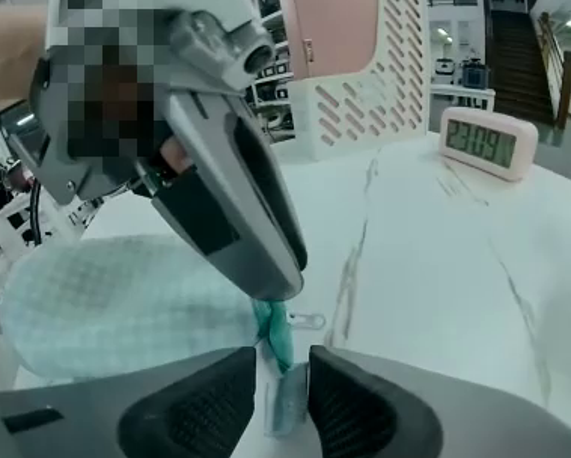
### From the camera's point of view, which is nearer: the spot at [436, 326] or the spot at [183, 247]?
spot at [436, 326]

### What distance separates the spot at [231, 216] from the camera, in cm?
9.7

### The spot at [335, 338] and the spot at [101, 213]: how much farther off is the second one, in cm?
23.0

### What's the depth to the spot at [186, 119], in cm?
8.0

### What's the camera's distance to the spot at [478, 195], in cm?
21.0

